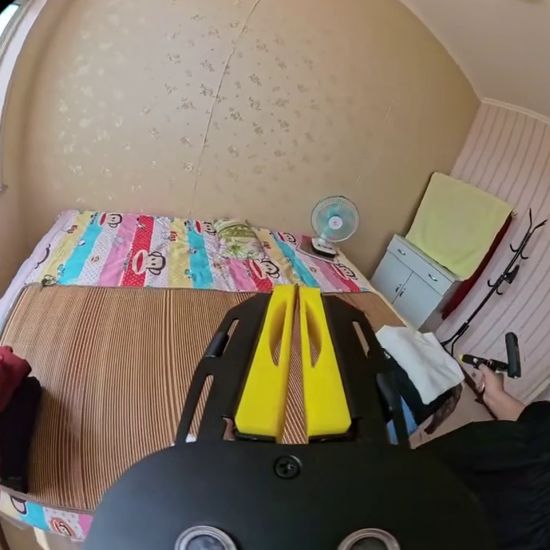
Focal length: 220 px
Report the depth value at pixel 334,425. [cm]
It's roughly 5.7cm from the lens.

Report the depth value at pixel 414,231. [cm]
It's roughly 226.4cm from the lens.

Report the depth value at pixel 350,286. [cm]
It's roughly 148.5cm from the lens.

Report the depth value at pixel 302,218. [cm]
It's roughly 190.8cm from the lens.

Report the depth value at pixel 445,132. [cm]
It's roughly 176.1cm from the lens.

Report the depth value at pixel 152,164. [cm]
It's roughly 128.3cm from the lens.

